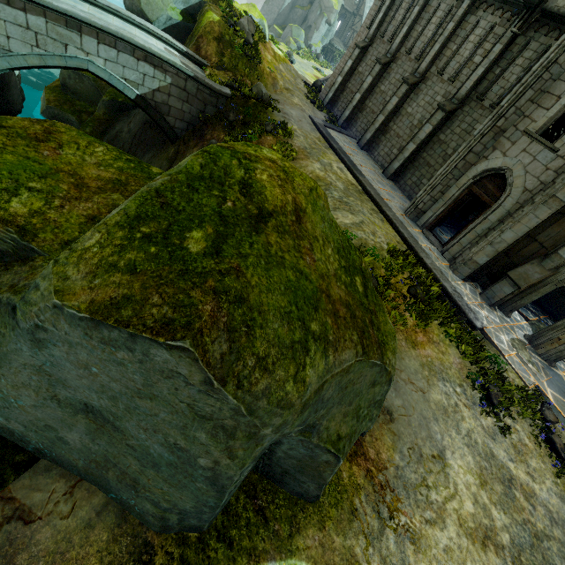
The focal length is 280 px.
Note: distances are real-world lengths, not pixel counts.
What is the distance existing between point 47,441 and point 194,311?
2.88 meters

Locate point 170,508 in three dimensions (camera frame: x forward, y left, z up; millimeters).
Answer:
(3287, 1299, -2625)

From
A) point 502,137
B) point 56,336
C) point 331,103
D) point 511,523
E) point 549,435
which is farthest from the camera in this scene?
point 331,103

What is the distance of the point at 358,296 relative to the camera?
446 cm

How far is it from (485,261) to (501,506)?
28.8 feet

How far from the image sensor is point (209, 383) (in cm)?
240

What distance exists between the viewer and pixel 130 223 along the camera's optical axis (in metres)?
2.76

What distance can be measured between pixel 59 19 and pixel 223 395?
15651 mm

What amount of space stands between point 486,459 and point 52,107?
27737mm

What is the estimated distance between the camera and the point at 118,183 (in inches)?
173

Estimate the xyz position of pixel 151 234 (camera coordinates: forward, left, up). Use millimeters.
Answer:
(2725, 1264, 464)

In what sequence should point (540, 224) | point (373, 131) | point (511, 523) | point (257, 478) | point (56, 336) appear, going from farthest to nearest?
point (373, 131), point (540, 224), point (511, 523), point (257, 478), point (56, 336)

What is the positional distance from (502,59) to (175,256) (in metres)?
18.6

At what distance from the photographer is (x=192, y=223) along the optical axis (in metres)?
2.87

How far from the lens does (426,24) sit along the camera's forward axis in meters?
16.6

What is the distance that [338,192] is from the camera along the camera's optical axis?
1270cm

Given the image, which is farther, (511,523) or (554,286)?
(554,286)

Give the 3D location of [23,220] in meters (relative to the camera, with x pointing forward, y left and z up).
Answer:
(3.38, 3.10, 0.74)

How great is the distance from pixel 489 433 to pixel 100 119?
24.6 metres

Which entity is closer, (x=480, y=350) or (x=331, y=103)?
(x=480, y=350)

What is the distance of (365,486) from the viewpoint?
16.6ft

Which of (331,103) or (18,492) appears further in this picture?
(331,103)

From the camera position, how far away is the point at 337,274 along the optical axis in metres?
4.02
